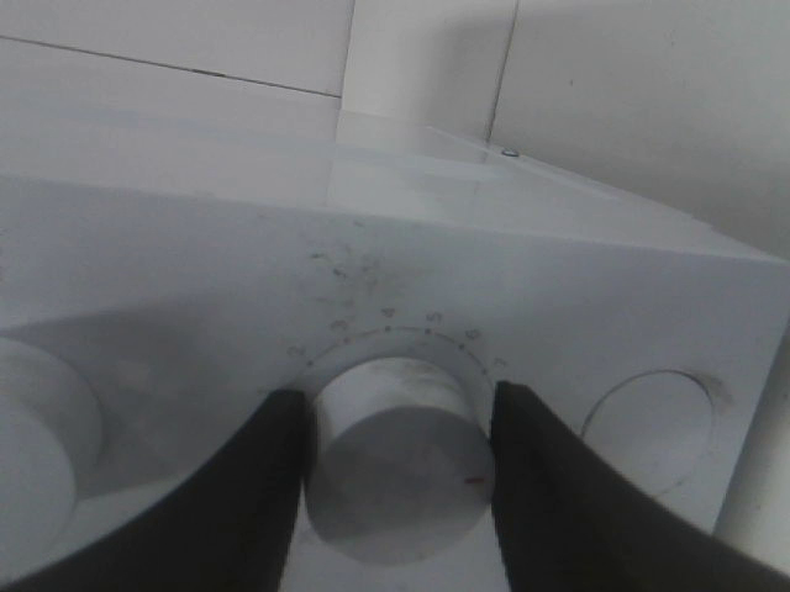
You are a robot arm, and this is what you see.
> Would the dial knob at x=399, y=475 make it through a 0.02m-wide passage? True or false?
False.
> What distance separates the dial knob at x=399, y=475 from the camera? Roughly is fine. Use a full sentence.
The depth at the dial knob at x=399, y=475 is 0.11m.
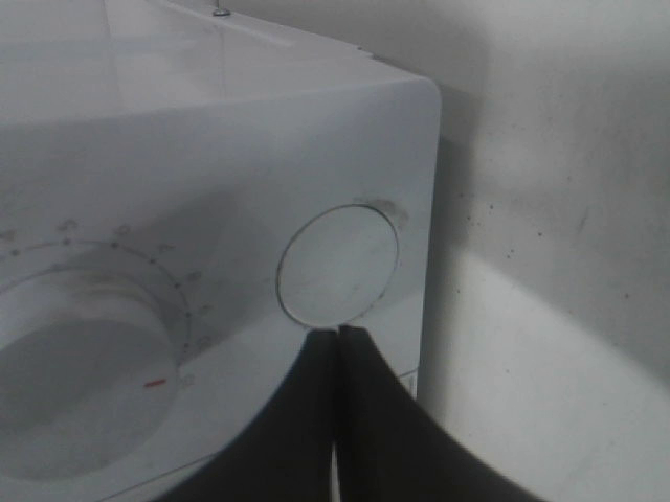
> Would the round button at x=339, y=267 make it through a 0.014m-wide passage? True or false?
False.
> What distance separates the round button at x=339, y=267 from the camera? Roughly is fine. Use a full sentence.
The depth at the round button at x=339, y=267 is 0.13m.
